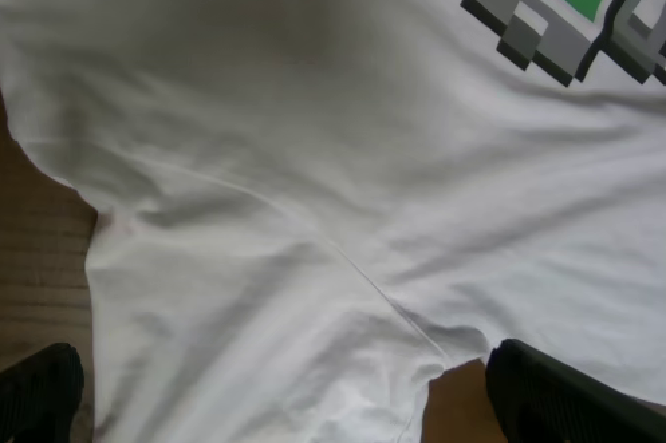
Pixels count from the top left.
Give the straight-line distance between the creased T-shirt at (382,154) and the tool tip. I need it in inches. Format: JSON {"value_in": 4.8}
